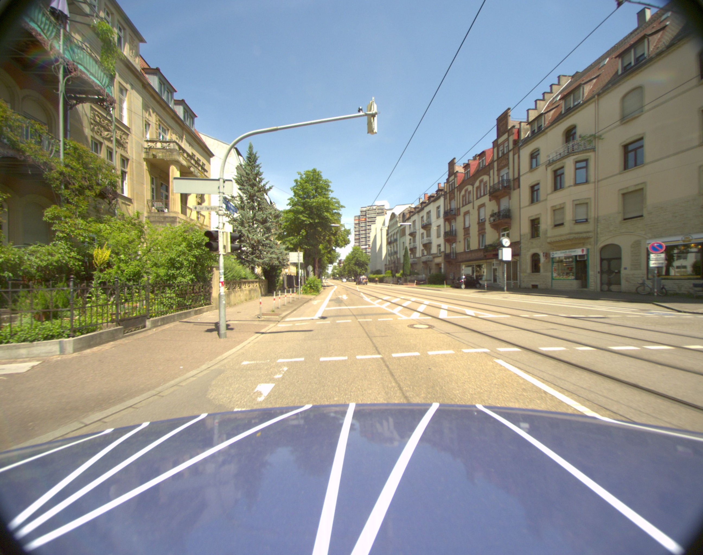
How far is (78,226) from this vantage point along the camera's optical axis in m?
8.52

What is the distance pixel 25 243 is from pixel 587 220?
3263 centimetres

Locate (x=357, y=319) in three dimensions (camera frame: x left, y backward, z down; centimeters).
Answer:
(-20, -970, 154)

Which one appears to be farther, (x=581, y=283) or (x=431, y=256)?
(x=431, y=256)

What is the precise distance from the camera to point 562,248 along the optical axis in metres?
21.5

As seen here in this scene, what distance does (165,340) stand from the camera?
21.8 ft

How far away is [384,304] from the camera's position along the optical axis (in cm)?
1530

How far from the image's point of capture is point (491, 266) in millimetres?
31870

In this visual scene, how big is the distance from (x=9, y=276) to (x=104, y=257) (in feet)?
6.34

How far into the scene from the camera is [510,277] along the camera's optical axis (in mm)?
28415

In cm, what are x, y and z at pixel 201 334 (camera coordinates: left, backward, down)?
(457, -747, 163)

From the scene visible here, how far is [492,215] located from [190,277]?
32899 mm

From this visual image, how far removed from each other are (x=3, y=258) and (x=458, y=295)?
26032mm

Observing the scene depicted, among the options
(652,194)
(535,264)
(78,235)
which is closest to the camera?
(78,235)

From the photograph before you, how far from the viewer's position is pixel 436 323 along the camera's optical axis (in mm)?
8689

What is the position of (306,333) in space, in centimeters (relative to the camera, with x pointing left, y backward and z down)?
(146, -769, 167)

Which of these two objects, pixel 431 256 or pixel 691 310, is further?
pixel 431 256

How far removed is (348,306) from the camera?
13.8m

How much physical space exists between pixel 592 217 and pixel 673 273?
20.3ft

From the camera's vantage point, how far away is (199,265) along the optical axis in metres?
10.4

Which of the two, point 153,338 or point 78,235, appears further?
point 78,235

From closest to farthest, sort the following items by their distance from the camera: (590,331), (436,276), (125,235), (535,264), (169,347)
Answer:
(169,347) → (590,331) → (125,235) → (535,264) → (436,276)

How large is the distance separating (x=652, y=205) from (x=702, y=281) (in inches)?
210
